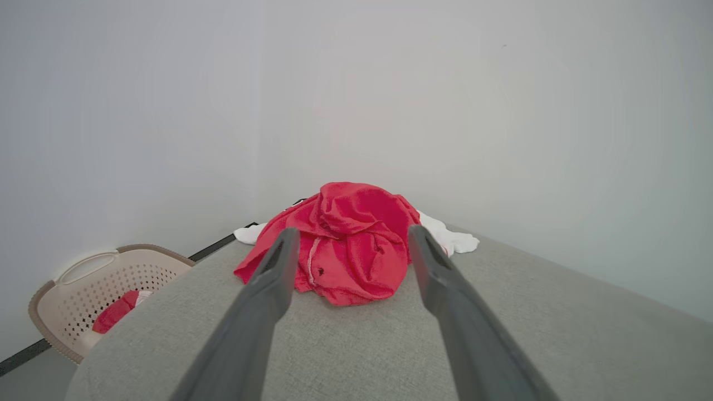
Please compute the straight-line distance between the basket at (x=84, y=292) and the garment at (x=348, y=244). In mm, please. Roughly is fine. Leave out the unit.
568
Which one's further back, the surface at (x=202, y=46) or the surface at (x=373, y=200)?
surface at (x=202, y=46)
How far back from the lens is the basket at (x=84, y=292) (mm)? Roughly is fine. Leave out the unit.
506
Estimate depth: the surface at (x=199, y=238). In mm, please. Roughly is fine. Leave out the unit.
787
How do the surface at (x=261, y=97) and the garment at (x=348, y=244) compare, which is closer to the camera?
garment at (x=348, y=244)
Straight-line distance, the surface at (x=382, y=128) to the surface at (x=373, y=200) (mm)? Roughly is fine. Leave out the unit.
352
Measured from the camera, is the surface at (x=311, y=162) farther than the surface at (x=382, y=128)?
yes
Where along the depth axis is the surface at (x=112, y=191), counting from the camera (mm)? Roughly is fine. Leave out the unit.
536
